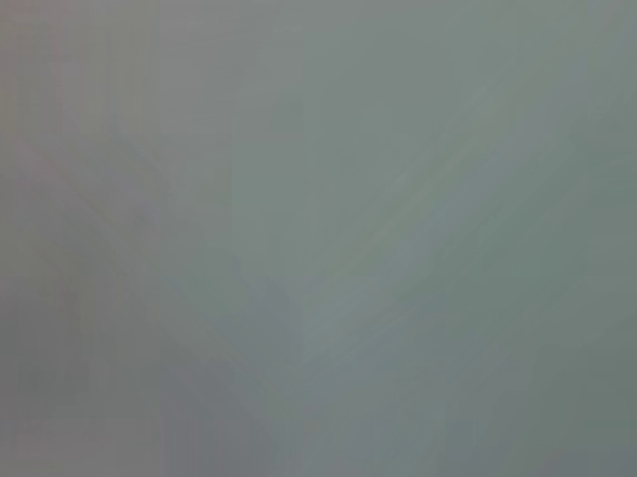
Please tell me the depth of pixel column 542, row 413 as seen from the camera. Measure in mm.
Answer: 193
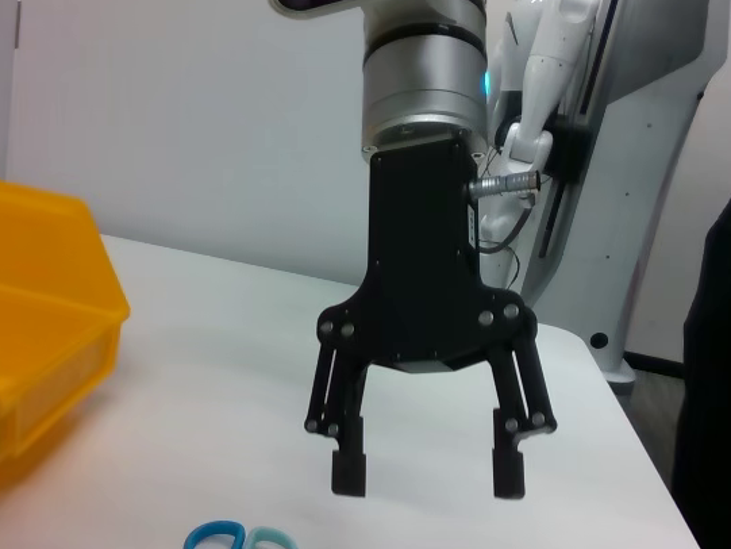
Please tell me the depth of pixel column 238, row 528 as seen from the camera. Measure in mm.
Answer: 400
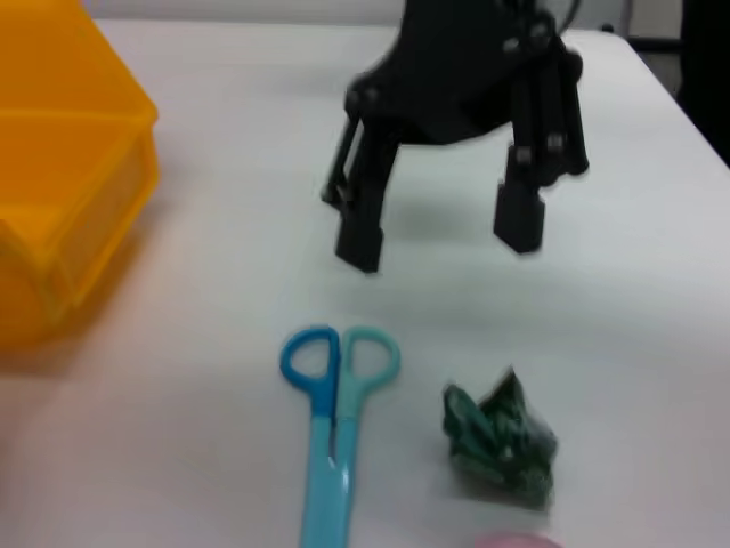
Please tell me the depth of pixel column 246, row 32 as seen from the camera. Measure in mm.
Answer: 651
